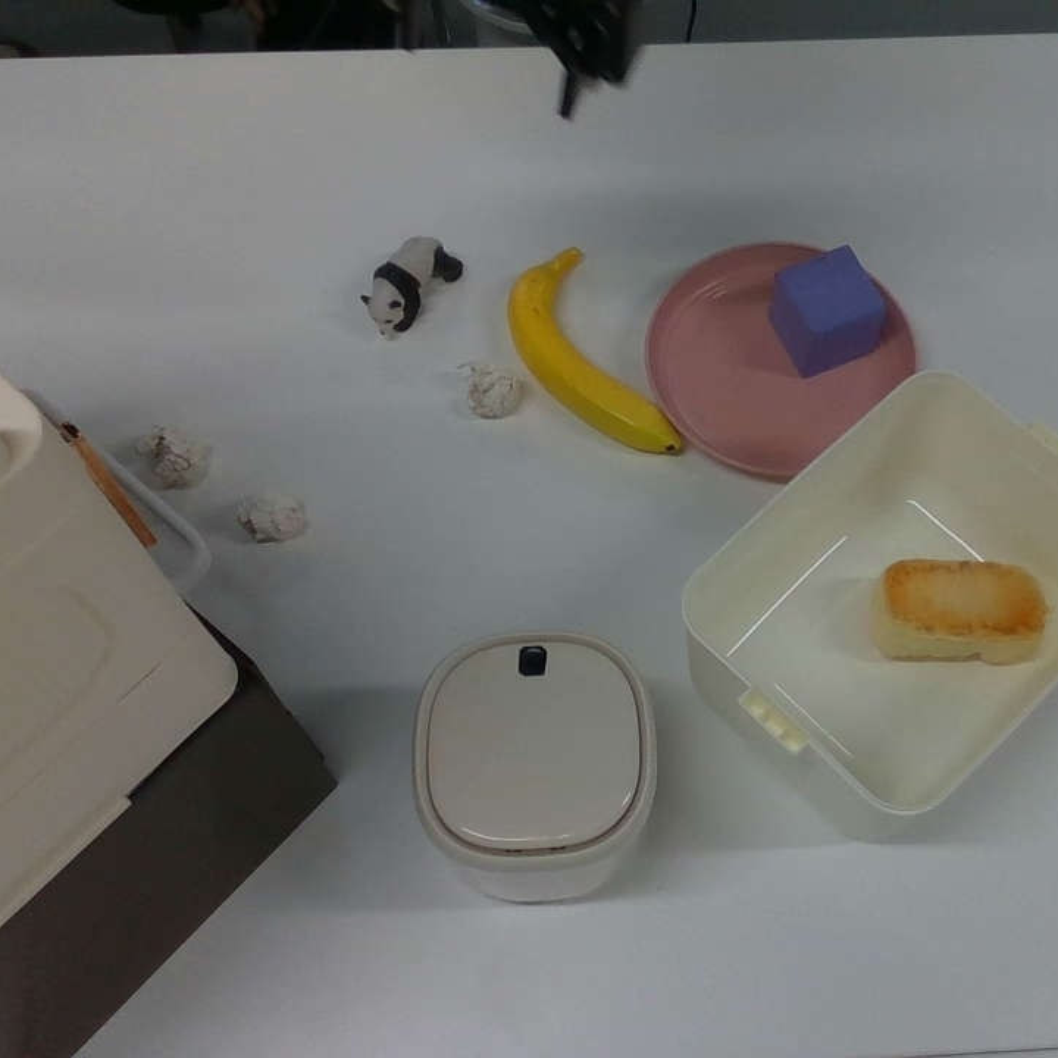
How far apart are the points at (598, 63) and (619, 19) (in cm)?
4.3
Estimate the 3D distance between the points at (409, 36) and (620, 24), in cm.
13.3
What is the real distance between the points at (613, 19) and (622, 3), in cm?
1.0
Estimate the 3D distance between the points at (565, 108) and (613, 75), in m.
0.05
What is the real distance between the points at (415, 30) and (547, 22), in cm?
9.5
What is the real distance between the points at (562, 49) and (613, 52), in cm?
3.0
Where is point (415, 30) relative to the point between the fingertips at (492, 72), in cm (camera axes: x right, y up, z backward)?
-3.9, 1.7, 1.7
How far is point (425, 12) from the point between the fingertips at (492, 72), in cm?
4.6
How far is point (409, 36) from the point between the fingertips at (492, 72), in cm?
4.7
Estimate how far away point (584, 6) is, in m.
0.66
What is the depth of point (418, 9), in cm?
68.1
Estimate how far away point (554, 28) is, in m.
0.64
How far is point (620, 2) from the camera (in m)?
0.61
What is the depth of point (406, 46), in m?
0.70
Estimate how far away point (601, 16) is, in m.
0.62
